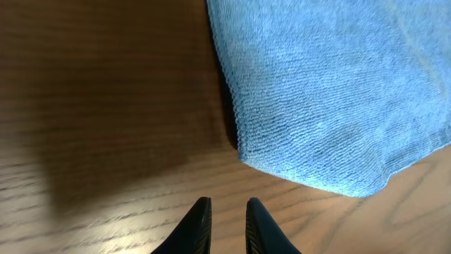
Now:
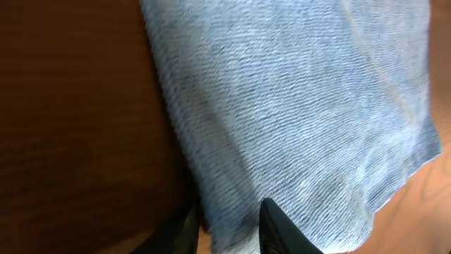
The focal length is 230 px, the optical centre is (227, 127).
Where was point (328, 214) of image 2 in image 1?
[341, 154]
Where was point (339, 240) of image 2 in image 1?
[350, 179]
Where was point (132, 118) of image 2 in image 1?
[184, 42]
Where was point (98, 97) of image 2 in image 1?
[162, 21]
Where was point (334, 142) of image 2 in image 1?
[354, 97]
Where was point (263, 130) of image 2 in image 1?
[288, 71]
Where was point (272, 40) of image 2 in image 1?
out of view
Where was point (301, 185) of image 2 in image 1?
[319, 125]
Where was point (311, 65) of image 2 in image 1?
[336, 22]
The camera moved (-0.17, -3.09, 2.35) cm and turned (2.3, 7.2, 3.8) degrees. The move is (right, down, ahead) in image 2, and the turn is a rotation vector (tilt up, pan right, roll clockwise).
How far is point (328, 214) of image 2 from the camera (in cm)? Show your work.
Same point in image 1: (341, 154)
Lens distortion: small
Without the rotation = (341, 154) rotated by (-2.3, -7.2, -3.8) degrees = (309, 155)
Shift in y = 155 - 214 = -59 px
Pixels from centre = 155 - 127 = 28 px
Depth = (focal length * move down - pixels from centre * move ahead) / shift = (230 * (-3.09) - 28 * 2.35) / (-59) = (-710.7 - 65.8) / (-59) = -776.5 / (-59) = 13.2 cm
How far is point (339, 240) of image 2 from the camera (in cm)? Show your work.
Same point in image 1: (350, 179)
Lens distortion: small
Without the rotation = (350, 179) rotated by (-2.3, -7.2, -3.8) degrees = (319, 179)
Shift in y = 179 - 240 = -61 px
Pixels from centre = 179 - 127 = 52 px
Depth = (focal length * move down - pixels from centre * move ahead) / shift = (230 * (-3.09) - 52 * 2.35) / (-61) = (-710.7 - 122.2) / (-61) = -832.9 / (-61) = 13.7 cm
